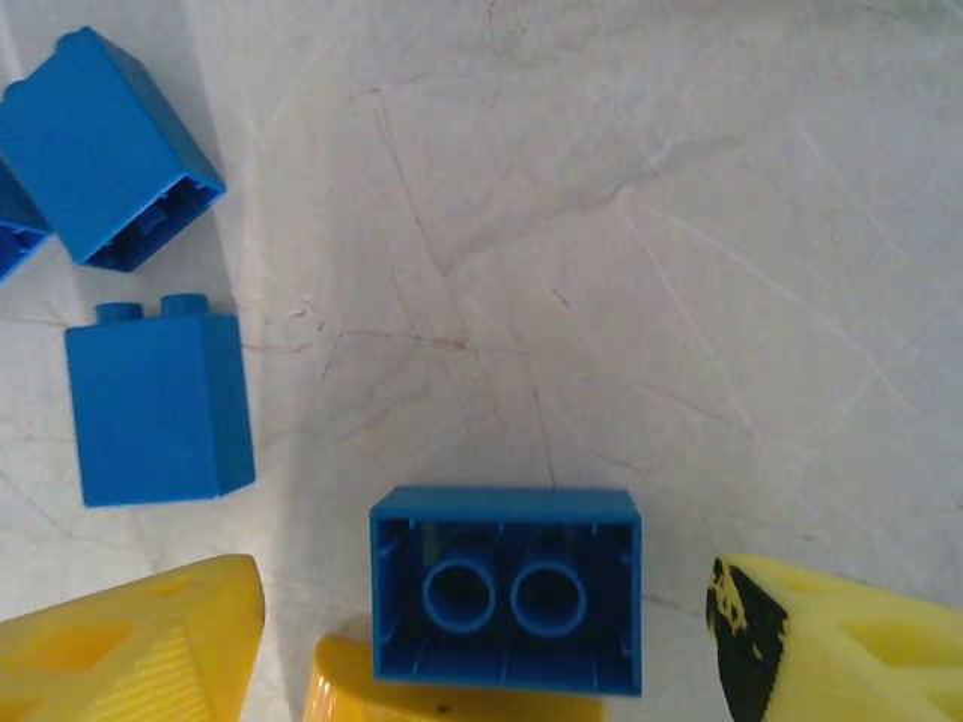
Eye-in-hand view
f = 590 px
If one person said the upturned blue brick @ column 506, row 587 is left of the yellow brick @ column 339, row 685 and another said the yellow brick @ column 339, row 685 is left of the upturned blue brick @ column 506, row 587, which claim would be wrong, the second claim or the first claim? The first claim.
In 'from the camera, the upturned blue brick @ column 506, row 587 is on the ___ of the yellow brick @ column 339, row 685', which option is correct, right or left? Right.
